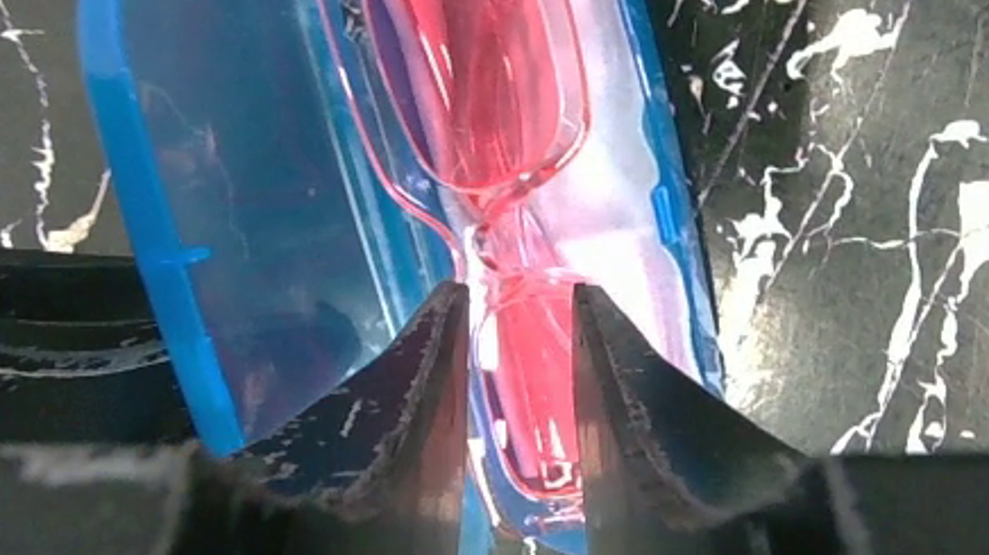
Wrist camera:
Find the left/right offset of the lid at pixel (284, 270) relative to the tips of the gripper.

left by 4.4 cm

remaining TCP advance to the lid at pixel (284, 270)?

about 1.6 cm

